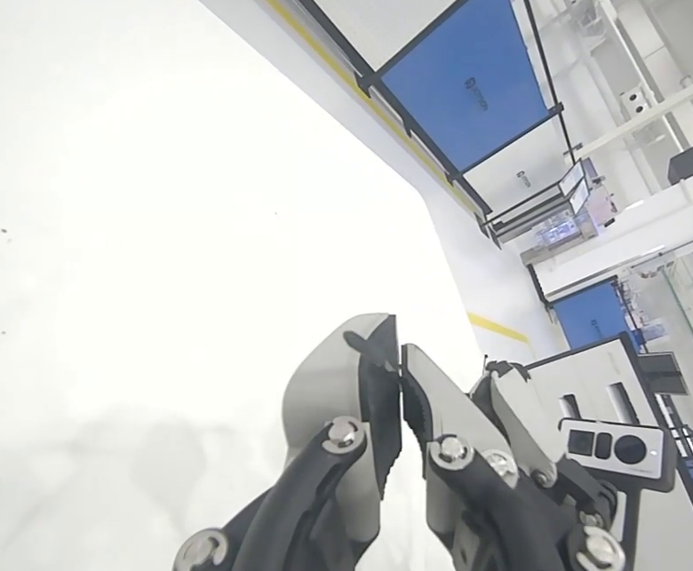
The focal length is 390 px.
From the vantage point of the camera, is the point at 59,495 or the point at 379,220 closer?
the point at 59,495

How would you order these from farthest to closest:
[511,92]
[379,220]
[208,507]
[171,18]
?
1. [511,92]
2. [379,220]
3. [171,18]
4. [208,507]

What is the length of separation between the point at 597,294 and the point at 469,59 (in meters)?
2.400

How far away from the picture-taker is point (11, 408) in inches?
6.85

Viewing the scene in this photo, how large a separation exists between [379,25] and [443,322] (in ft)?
6.281

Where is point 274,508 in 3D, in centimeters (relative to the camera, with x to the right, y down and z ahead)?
(-1.4, 4.4, 7.6)

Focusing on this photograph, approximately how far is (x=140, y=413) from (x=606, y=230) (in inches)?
146.41

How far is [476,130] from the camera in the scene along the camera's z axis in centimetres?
254.3

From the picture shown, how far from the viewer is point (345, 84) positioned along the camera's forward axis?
2.194 metres

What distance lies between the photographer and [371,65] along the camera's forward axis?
7.160 feet

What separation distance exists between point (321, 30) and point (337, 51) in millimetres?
114

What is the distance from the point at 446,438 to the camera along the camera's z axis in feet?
0.283

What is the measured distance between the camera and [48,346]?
0.635ft

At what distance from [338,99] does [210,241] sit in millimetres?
1967

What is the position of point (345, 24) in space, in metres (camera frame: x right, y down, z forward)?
(0.022, -1.188, 1.994)

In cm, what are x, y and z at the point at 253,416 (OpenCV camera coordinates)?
(-5.8, 8.8, 25.9)

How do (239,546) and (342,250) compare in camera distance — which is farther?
(342,250)

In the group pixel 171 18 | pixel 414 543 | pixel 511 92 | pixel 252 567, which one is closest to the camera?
pixel 252 567

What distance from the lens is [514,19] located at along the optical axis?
1.966 meters

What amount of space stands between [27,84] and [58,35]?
0.050 metres

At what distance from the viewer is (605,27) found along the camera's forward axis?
3707 millimetres

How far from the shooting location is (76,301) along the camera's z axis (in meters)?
0.211

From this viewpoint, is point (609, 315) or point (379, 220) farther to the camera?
point (609, 315)
